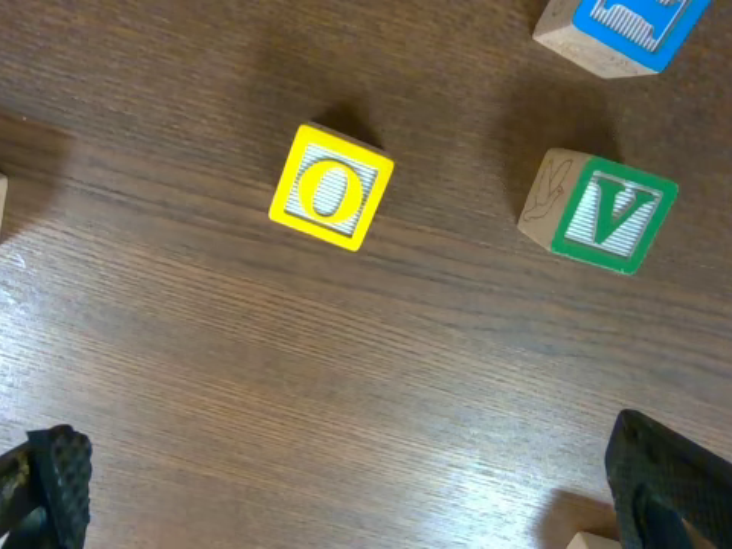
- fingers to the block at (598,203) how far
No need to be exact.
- 4 inches
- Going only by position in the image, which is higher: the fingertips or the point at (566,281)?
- the point at (566,281)
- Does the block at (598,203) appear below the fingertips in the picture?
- no
